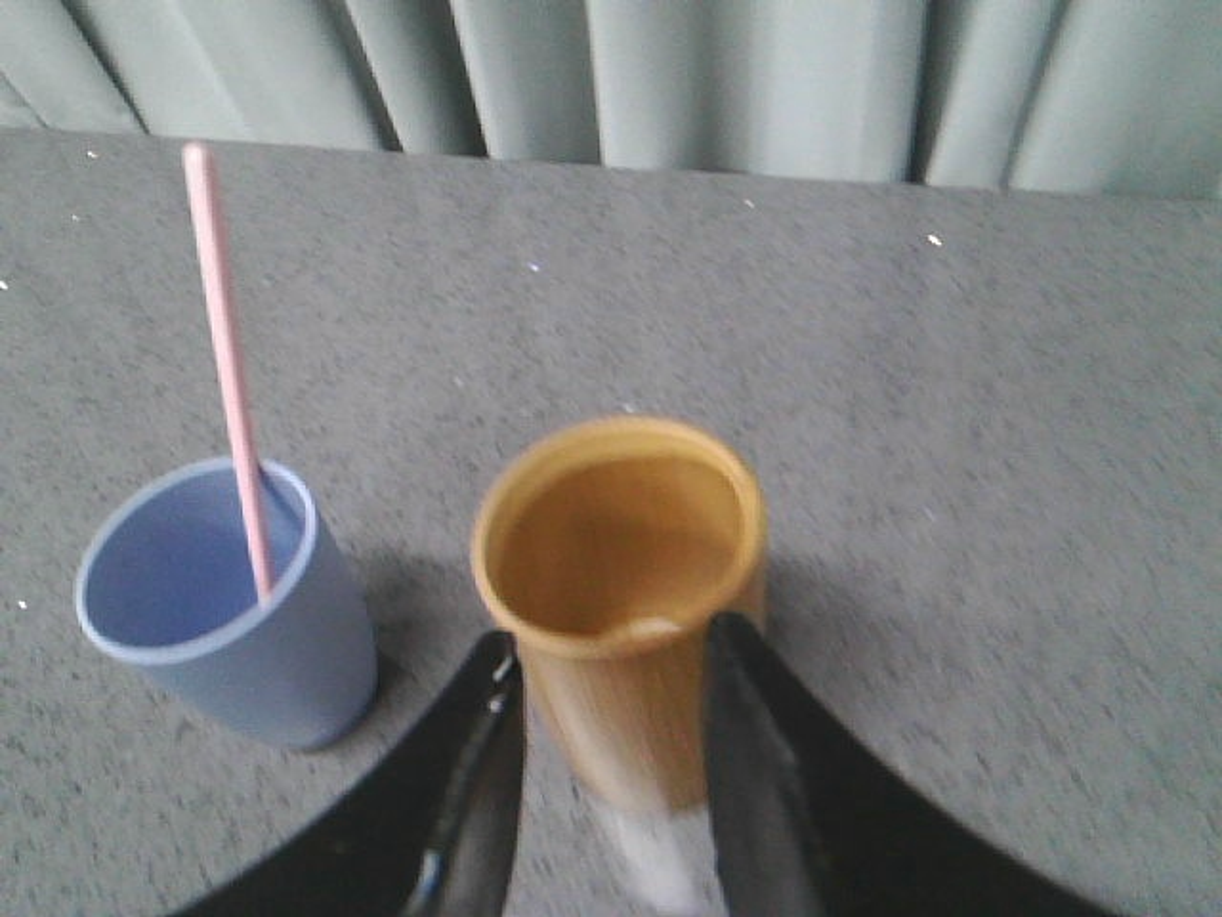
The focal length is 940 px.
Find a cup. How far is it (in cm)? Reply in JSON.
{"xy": [281, 669], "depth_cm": 30.7}
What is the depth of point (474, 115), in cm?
64.4
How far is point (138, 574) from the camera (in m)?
0.324
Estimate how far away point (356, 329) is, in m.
0.532
